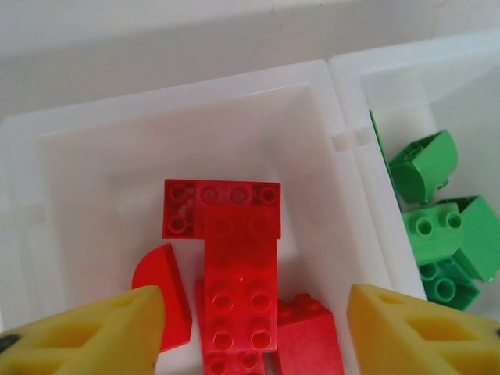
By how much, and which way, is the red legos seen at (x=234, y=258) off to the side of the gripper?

left by 0.009 m

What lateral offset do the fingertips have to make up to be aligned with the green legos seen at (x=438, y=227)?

right by 0.087 m

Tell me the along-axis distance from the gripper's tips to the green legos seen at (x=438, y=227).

approximately 0.053 m

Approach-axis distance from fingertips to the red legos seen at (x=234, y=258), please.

approximately 0.036 m

